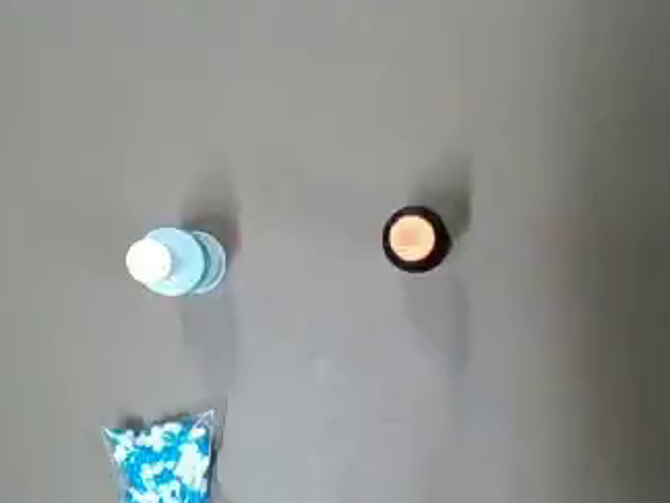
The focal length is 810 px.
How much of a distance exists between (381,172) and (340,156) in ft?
0.109

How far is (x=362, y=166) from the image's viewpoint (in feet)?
2.017

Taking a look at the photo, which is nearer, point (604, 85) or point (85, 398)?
point (604, 85)

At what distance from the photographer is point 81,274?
64.6 centimetres

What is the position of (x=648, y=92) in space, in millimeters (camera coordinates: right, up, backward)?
(230, 118, -583)

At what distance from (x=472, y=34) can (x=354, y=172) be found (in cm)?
13.3

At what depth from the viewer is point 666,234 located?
57.8 centimetres

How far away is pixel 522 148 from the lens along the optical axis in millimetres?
597

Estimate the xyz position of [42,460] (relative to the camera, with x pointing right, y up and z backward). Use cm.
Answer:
(-22.9, -16.5, -64.8)

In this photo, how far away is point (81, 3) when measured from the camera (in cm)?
65.0

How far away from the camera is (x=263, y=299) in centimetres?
62.4

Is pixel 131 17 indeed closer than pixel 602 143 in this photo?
No

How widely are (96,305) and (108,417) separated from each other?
0.087m

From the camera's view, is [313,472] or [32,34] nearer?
[313,472]

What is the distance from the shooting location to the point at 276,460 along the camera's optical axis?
0.620 meters

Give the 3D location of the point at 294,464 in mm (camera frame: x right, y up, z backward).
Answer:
(-31, -165, -617)

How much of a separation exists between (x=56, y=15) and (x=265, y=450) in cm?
36.0

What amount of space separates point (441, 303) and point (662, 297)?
0.547 feet

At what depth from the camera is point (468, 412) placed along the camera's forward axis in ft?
1.960

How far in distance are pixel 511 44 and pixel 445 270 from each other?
0.564 ft

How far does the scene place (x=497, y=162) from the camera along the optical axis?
0.599 meters
